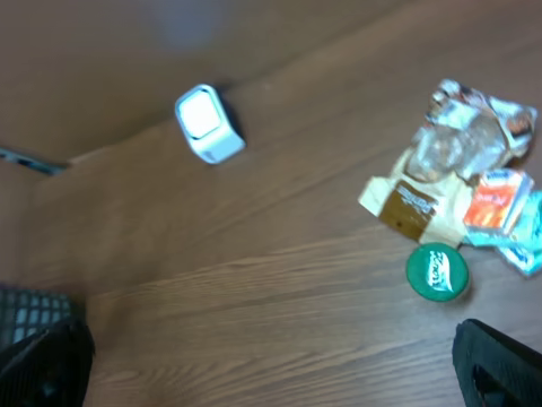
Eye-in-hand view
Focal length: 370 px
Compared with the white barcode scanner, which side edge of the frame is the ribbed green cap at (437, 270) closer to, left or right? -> Right
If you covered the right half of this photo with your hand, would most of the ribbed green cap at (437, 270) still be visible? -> No
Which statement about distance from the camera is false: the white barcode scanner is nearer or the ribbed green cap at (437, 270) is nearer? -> The white barcode scanner is nearer
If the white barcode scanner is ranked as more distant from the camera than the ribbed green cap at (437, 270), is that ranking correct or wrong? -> Correct
